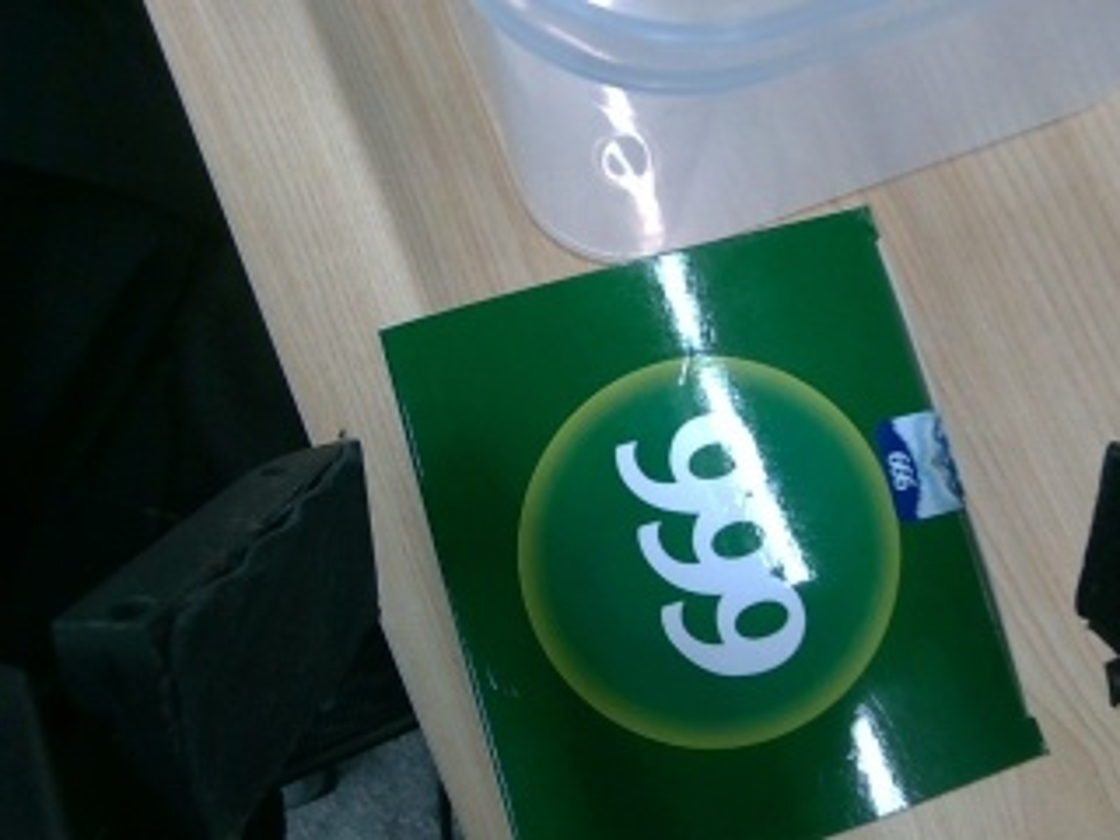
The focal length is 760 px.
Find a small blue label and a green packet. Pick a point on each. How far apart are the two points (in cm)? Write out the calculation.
Small blue label: at (922, 481), depth ≈ 11.3 cm
Green packet: at (733, 635), depth ≈ 10.8 cm
Difference across the image ≈ 3.6 cm
Depth difference = 11.3 − 10.8 = 0.5 cm
Straight-line distance = √(difference across the image² + depth difference²) = √(3.6² + 0.5²) = 3.6 cm
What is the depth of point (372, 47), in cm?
19.2
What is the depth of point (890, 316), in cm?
11.4
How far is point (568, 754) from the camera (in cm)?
10.7
